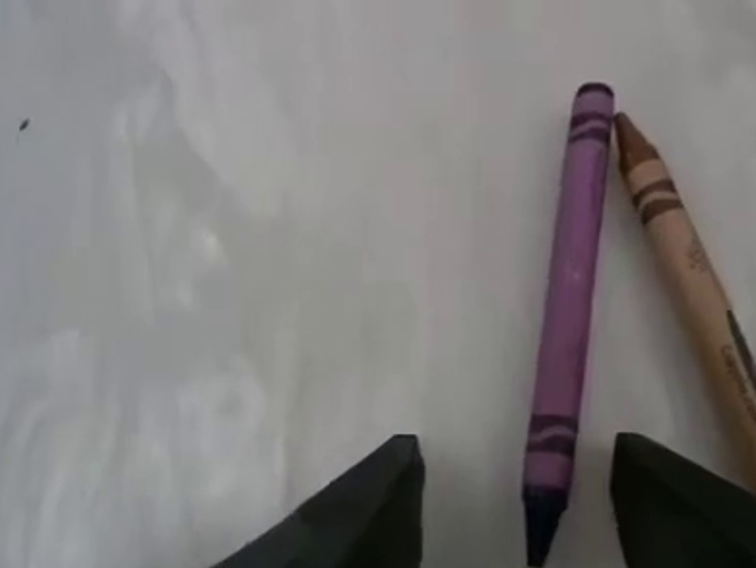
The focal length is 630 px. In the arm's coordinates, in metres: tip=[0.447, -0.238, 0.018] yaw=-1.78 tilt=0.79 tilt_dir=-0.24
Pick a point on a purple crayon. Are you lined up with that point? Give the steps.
Purple crayon: at (561, 311)
Spot straight below the gripper: (517, 464)
Offset right in the image ≈ 0.009 m
Offset up in the image ≈ 0.027 m
Image right, in the arm's axes = (cos(yaw), sin(yaw)) = (cos(-1.78), sin(-1.78)) = (-0.208, -0.978)
Image up, in the arm's axes = (-sin(yaw), cos(yaw)) = (0.978, -0.208)
Move = offset right * image right + offset up * image up = 0.009 * (-0.208, -0.978) + 0.027 * (0.978, -0.208) = (0.025, -0.014) m
New position = tip + move = (0.447, -0.238) + (0.025, -0.014) = (0.472, -0.252) m
Distance to move = sqrt(0.025^2 + (-0.014)^2) = 0.029 m
Lined up (within 0.02 m)? 0.029 >= 0.02, so no
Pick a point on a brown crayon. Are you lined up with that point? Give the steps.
Brown crayon: at (716, 340)
Spot straight below the gripper: (517, 464)
Offset right in the image ≈ 0.037 m
Offset up in the image ≈ 0.022 m
Image right, in the arm's axes = (cos(yaw), sin(yaw)) = (cos(-1.78), sin(-1.78)) = (-0.208, -0.978)
Image up, in the arm's axes = (-sin(yaw), cos(yaw)) = (0.978, -0.208)
Move = offset right * image right + offset up * image up = 0.037 * (-0.208, -0.978) + 0.022 * (0.978, -0.208) = (0.014, -0.041) m
New position = tip + move = (0.447, -0.238) + (0.014, -0.041) = (0.461, -0.279) m
Distance to move = sqrt(0.014^2 + (-0.041)^2) = 0.043 m
Lined up (within 0.02 m)? 0.043 >= 0.02, so no
